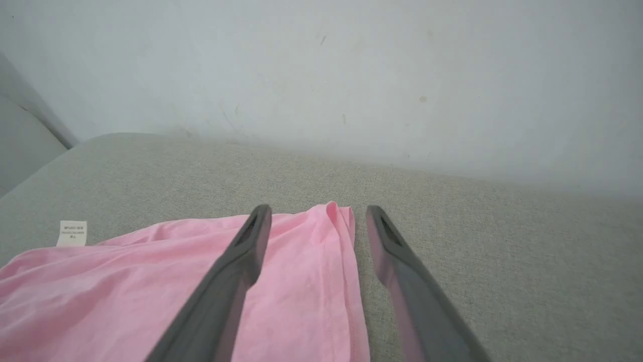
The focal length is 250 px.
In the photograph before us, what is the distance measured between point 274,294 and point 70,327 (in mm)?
155

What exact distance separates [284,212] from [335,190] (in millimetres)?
68

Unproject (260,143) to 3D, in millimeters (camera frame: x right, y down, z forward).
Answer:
(-132, -83, 556)

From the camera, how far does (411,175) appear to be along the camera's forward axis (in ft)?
1.04

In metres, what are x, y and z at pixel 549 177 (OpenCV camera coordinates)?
(0.377, -0.004, 0.391)

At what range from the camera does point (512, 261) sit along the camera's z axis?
21.5cm

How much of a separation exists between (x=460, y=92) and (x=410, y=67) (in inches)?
3.16

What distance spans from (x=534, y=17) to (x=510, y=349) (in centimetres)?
33.4

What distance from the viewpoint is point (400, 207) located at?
0.895 feet

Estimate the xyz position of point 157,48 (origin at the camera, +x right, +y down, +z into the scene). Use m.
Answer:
(-0.309, -0.251, 0.461)

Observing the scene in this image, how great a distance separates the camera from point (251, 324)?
0.594ft

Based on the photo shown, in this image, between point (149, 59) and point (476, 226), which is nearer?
point (476, 226)

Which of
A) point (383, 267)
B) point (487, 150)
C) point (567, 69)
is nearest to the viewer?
point (383, 267)

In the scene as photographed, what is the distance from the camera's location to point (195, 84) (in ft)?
1.63

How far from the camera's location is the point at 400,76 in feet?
1.18

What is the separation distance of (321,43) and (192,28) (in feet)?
0.75

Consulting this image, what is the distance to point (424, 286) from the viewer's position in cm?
7.0

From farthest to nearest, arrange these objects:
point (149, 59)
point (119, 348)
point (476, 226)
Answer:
1. point (149, 59)
2. point (476, 226)
3. point (119, 348)

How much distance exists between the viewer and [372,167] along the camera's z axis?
33.6 centimetres

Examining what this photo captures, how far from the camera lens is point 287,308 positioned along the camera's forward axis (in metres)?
0.18

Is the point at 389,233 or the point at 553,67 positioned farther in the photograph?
the point at 553,67

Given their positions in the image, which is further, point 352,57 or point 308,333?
point 352,57

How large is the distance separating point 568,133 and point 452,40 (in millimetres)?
217
